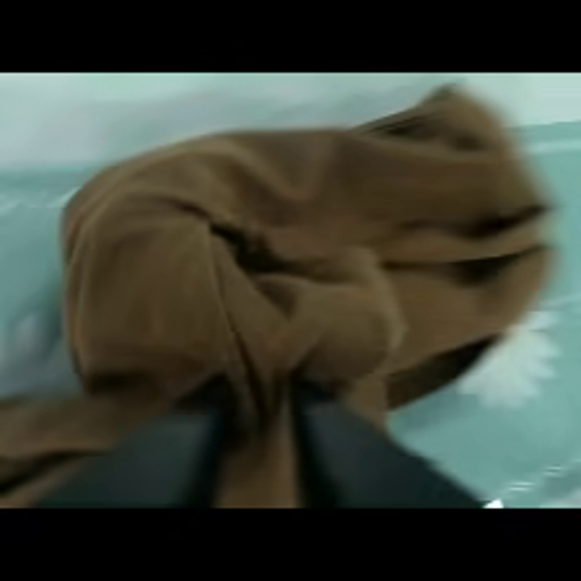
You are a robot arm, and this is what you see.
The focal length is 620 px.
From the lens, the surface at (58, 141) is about 31 cm away.
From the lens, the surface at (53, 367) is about 29 cm away.
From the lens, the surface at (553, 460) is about 44 cm away.
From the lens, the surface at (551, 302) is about 46 cm away.
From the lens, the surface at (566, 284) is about 47 cm away.
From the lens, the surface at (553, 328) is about 46 cm away.
